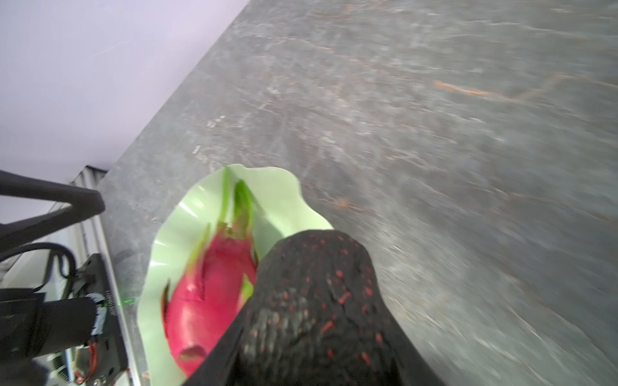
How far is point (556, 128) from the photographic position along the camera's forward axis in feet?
0.639

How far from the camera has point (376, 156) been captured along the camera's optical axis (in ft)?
0.818

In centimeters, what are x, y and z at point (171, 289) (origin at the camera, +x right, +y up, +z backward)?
(-15.0, -10.4, -23.2)

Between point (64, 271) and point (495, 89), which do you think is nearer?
point (495, 89)

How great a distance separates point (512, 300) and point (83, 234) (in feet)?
2.170

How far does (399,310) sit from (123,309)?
0.402 m

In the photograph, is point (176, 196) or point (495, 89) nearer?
point (495, 89)

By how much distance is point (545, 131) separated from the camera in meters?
0.197

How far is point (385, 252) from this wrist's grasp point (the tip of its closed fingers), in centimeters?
14.7

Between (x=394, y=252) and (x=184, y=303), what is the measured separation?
19.7 centimetres

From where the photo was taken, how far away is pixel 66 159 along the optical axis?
451mm

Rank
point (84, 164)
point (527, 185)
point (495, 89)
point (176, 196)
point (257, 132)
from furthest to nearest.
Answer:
point (84, 164) > point (176, 196) > point (257, 132) > point (495, 89) > point (527, 185)

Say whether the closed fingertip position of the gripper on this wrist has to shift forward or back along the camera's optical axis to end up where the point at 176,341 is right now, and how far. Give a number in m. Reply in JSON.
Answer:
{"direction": "forward", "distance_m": 0.081}

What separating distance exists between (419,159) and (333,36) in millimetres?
219

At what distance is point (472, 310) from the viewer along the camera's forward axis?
18.3cm

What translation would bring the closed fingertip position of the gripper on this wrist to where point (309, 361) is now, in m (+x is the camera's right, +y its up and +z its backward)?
(0.000, 0.005, 0.035)

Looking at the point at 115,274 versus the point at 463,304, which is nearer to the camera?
the point at 463,304

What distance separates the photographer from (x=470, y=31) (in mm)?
248

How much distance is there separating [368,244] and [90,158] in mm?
611

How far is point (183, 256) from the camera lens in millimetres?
247

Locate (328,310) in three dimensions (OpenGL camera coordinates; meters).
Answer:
(0.005, -0.034, -0.064)

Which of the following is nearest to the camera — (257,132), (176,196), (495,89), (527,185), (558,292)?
(558,292)

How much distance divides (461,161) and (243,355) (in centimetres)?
23.8

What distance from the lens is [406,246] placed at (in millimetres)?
214

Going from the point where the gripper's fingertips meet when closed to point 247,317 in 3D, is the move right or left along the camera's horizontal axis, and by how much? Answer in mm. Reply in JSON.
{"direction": "left", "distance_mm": 20}

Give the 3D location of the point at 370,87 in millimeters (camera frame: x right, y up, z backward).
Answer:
(76, 117, -275)

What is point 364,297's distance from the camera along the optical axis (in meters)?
0.070
